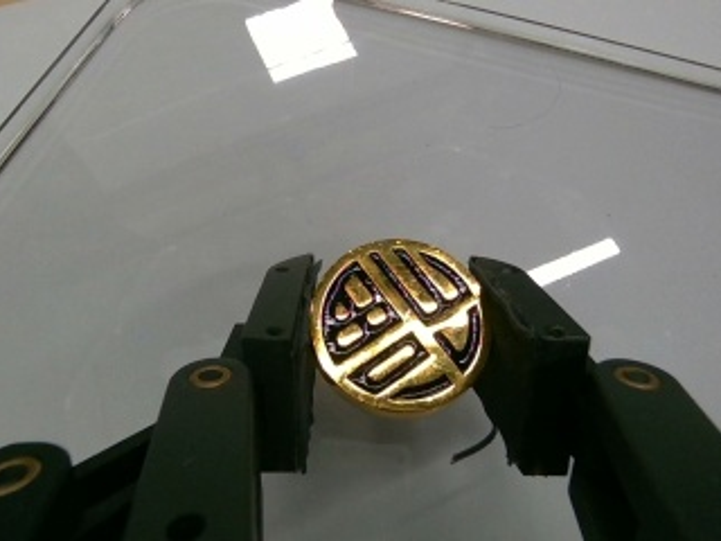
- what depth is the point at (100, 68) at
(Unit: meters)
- 0.162 meters.
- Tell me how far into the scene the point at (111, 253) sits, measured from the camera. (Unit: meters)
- 0.134 meters.
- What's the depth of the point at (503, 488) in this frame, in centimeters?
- 11.3 centimeters.
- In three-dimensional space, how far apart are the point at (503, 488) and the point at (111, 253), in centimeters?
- 11.8 centimeters.
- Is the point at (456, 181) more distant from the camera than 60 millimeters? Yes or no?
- Yes.
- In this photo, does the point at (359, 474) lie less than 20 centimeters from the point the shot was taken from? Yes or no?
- Yes.
